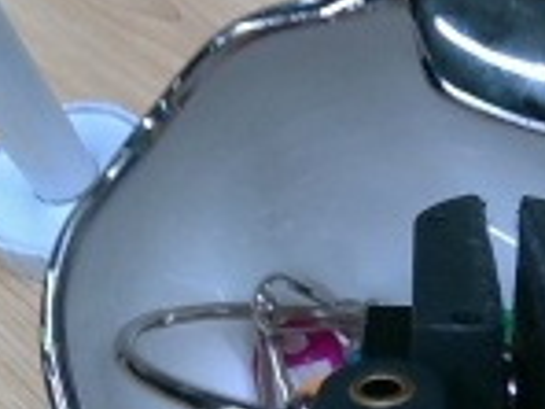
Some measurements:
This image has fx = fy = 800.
Need depth of the surface at (145, 355) from the camera. Give it in cm. Tell me briefly.
=> That's 16.5 cm.
Which is further into the scene, the surface at (152, 16) or the steel bowl at (208, 186)? Tell me briefly.
=> The surface at (152, 16) is the more distant one.
Compute the depth of the surface at (141, 233) in camera coordinates. Give it in cm. Tell me briefly.
=> Around 16.4 cm.
